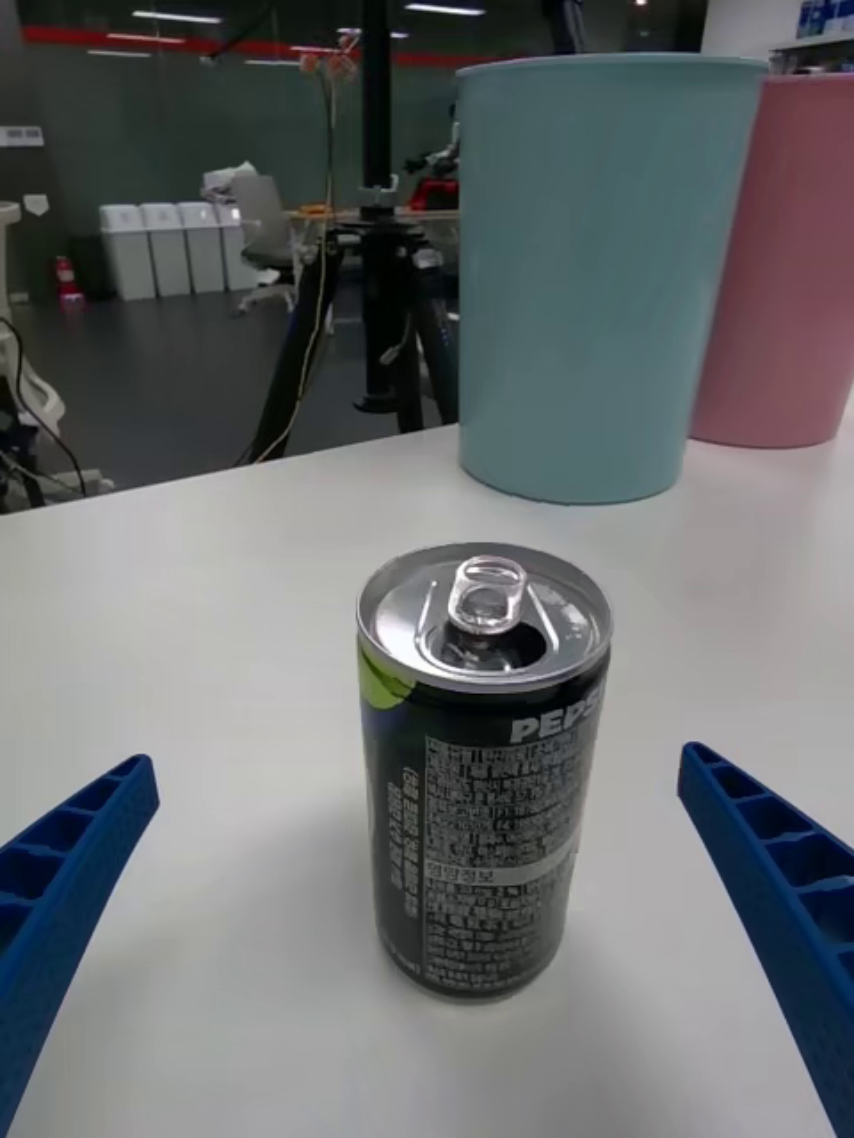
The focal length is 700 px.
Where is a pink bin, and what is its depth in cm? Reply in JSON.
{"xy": [781, 349], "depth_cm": 46.8}
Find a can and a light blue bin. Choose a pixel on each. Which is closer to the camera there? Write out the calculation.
Can: pixel (481, 705), depth: about 12.6 cm
Light blue bin: pixel (595, 232), depth: about 34.2 cm
Depths: 12.6 < 34.2
Answer: can
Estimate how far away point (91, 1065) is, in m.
0.158
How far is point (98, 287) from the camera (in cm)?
559.2
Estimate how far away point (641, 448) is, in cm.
41.0
